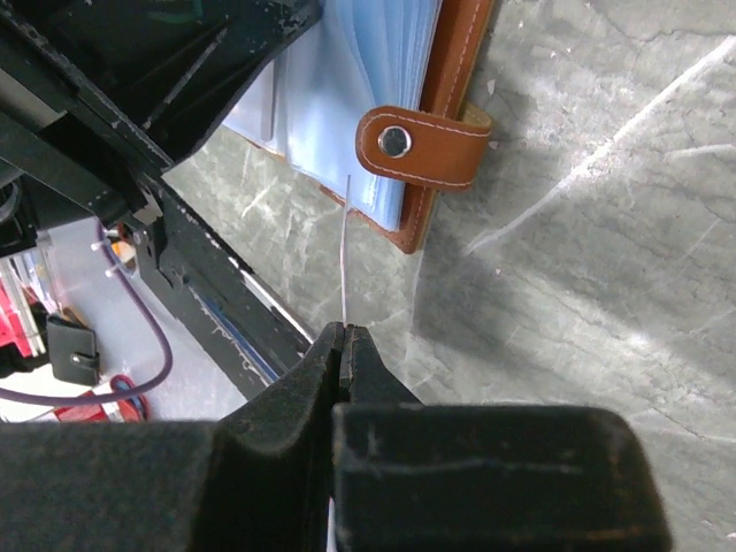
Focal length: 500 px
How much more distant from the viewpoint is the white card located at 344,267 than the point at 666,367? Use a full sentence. The white card located at 344,267 is farther from the camera than the point at 666,367 by 9.4 centimeters.
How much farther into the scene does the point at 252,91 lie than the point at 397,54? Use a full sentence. From the camera, the point at 252,91 is more distant than the point at 397,54 by 6.4 centimeters.
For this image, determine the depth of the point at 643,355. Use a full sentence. In this image, the depth of the point at 643,355 is roughly 14.9 centimeters.
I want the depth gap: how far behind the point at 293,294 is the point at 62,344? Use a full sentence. Along the optical axis, the point at 62,344 is offset behind the point at 293,294 by 45.3 centimeters.
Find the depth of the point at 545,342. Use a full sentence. Measured from the camera, the point at 545,342 is 17.3 centimeters away.
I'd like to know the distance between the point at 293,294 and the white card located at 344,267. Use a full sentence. The Euclidean distance from the point at 293,294 to the white card located at 344,267 measures 5.6 centimeters.
